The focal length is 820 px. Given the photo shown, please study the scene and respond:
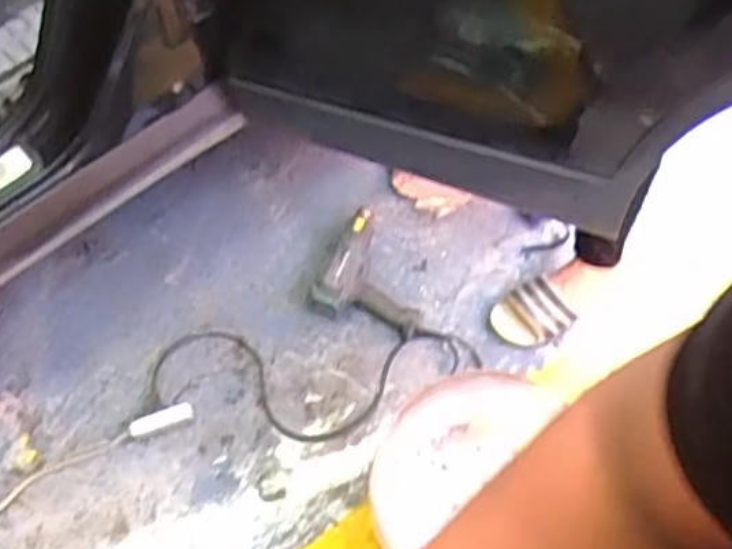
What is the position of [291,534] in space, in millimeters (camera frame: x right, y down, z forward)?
(-124, 435, 1373)

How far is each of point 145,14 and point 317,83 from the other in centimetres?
25.2

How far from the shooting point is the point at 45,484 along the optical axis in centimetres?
138.9

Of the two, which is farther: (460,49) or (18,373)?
(460,49)

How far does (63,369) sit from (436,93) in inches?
33.49

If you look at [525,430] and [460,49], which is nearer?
[525,430]

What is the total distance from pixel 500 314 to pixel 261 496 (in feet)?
1.752

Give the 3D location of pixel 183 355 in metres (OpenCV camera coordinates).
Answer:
(-0.330, 0.147, 1.488)

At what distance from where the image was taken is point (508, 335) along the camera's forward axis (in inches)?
59.45

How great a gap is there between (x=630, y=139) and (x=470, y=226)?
0.418 m

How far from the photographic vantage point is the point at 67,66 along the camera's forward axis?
113.0 cm

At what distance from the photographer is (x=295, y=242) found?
1617mm

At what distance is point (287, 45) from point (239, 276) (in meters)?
0.572

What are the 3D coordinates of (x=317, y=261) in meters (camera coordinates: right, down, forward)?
(-0.095, -0.025, 1.610)

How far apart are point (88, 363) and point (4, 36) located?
22.57 inches

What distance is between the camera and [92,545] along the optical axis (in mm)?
1348

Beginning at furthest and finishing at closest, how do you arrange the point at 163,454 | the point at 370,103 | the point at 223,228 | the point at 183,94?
the point at 223,228
the point at 163,454
the point at 183,94
the point at 370,103

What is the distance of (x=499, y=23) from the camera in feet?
4.908

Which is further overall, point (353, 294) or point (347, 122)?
point (353, 294)

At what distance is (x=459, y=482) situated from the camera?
128.7 cm

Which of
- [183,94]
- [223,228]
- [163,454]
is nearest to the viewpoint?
[183,94]

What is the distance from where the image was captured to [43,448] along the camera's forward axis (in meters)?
1.411

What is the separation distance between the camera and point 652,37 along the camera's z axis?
1.355 m
